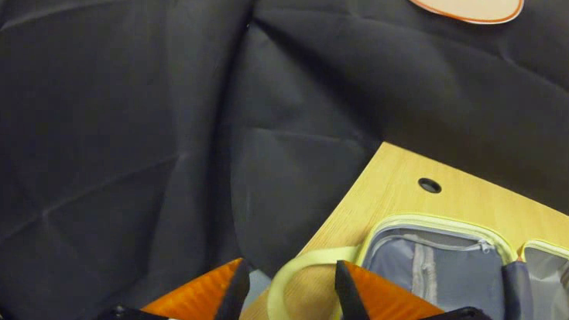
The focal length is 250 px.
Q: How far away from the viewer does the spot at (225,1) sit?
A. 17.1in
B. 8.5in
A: A
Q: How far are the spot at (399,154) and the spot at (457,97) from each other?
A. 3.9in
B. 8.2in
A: B
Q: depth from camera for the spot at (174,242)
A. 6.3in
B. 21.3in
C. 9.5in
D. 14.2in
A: B
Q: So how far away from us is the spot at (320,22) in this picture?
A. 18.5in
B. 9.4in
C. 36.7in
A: A
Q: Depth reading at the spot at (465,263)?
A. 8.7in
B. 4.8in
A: A
